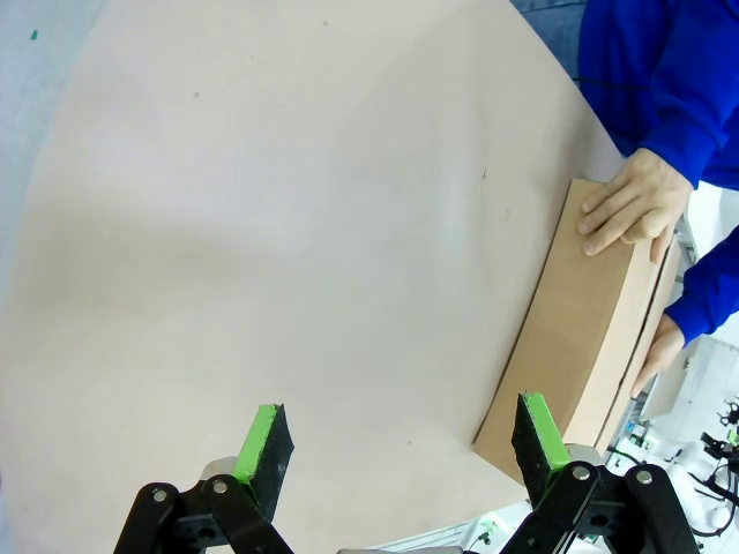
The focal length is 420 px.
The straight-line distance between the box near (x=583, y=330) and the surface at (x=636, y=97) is 355mm.
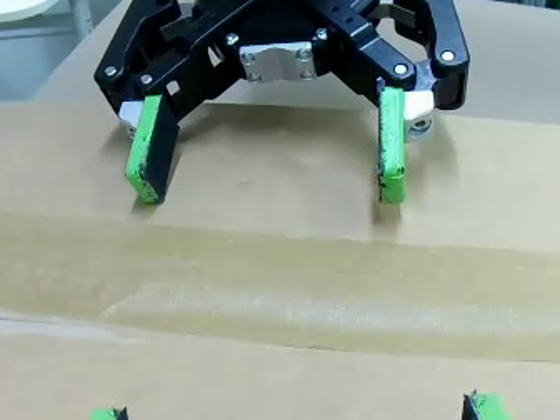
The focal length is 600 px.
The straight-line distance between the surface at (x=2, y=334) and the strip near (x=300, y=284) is 102mm.
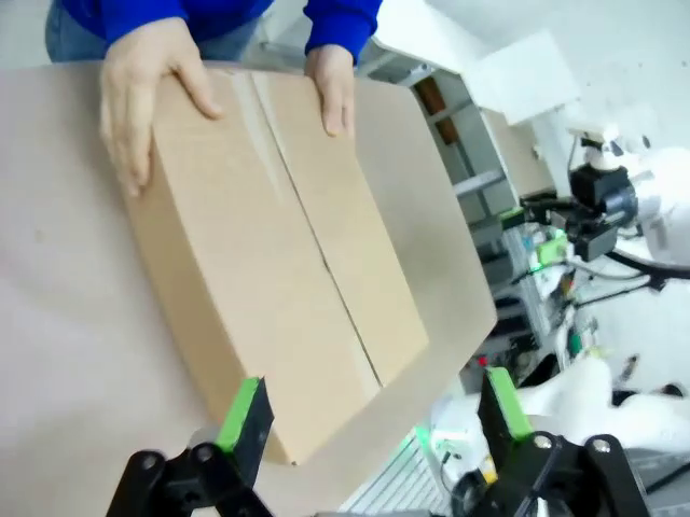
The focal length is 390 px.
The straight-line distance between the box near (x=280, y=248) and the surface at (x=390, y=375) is 175mm.
